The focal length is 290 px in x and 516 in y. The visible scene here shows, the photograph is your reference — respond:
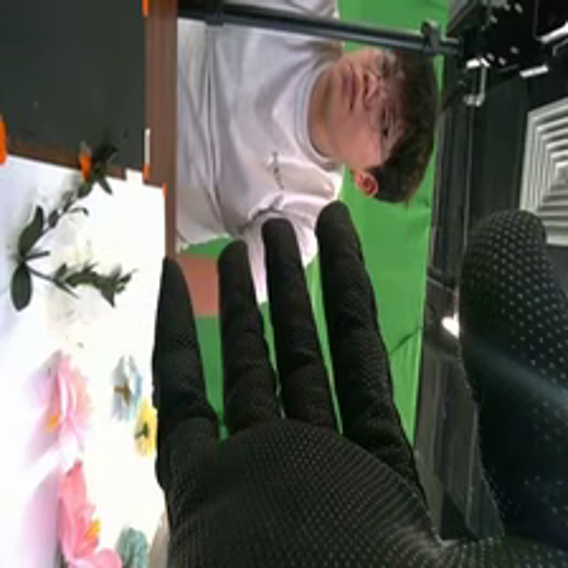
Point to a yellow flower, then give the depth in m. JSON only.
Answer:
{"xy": [145, 429], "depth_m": 0.354}

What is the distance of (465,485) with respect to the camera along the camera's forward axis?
7.691ft

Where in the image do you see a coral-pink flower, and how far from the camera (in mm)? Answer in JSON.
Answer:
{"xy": [79, 513], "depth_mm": 218}

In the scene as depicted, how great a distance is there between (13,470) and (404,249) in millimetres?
1574

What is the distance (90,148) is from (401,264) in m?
1.51

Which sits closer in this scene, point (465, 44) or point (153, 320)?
point (153, 320)

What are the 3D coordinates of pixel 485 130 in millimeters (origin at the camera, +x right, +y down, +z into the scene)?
(1770, -759, 2528)

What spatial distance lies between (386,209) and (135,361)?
4.549 feet

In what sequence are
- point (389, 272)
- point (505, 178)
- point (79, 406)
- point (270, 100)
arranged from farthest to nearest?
point (505, 178)
point (389, 272)
point (270, 100)
point (79, 406)

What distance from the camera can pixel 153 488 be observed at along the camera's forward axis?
1.310 feet

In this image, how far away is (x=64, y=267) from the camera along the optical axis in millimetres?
217

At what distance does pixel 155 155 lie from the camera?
0.39m

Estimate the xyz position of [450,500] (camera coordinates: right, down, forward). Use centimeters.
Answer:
(148.8, 112.1, 258.9)

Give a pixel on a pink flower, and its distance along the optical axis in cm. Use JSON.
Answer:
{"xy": [69, 399], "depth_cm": 19.9}

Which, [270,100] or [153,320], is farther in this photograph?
[270,100]

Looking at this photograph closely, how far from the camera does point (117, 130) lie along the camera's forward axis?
29.1 centimetres

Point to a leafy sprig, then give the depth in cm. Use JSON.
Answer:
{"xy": [34, 232], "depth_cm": 18.7}

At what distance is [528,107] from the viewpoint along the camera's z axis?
7.123 ft

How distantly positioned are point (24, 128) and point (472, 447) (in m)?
2.84

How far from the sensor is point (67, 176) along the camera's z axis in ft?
0.72

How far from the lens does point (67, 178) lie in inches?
8.61
